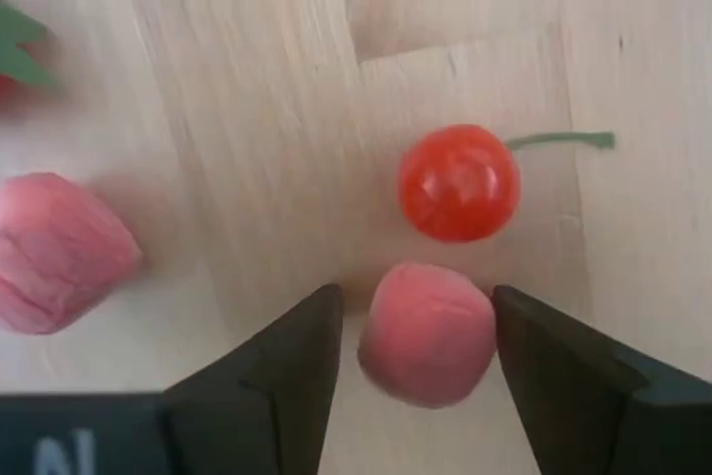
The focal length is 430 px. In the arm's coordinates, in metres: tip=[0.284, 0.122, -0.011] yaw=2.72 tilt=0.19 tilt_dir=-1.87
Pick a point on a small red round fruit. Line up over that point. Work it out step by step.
Small red round fruit: at (459, 172)
Spot straight below the gripper: (425, 309)
Error right in the image ≈ 0.005 m
Error up in the image ≈ 0.035 m
Image right, in the arm's axes = (cos(yaw), sin(yaw)) = (cos(2.72), sin(2.72)) = (-0.912, 0.409)
Image up, in the arm's axes = (-sin(yaw), cos(yaw)) = (-0.409, -0.912)
Move = error right × image right + error up × image up = 0.005 × (-0.912, 0.409) + 0.035 × (-0.409, -0.912) = (-0.019, -0.030) m
New position = tip + move = (0.284, 0.122) + (-0.019, -0.030) = (0.265, 0.092) m
Length of the move = √((-0.019)² + (-0.030)²) = 0.036 m
Lined up before moving (within 0.02 m)? 0.036 ≥ 0.02, so no
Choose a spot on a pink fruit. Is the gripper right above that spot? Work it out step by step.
Pink fruit: at (52, 251)
Spot straight below the gripper: (425, 309)
Error right in the image ≈ -0.076 m
Error up in the image ≈ 0.020 m
Image right, in the arm's axes = (cos(yaw), sin(yaw)) = (cos(2.72), sin(2.72)) = (-0.912, 0.409)
Image up, in the arm's axes = (-sin(yaw), cos(yaw)) = (-0.409, -0.912)
Move = error right × image right + error up × image up = -0.076 × (-0.912, 0.409) + 0.020 × (-0.409, -0.912) = (0.061, -0.049) m
New position = tip + move = (0.284, 0.122) + (0.061, -0.049) = (0.345, 0.073) m
Length of the move = √(0.061² + (-0.049)²) = 0.078 m
Lined up (within 0.02 m)? 0.078 ≥ 0.02, so no
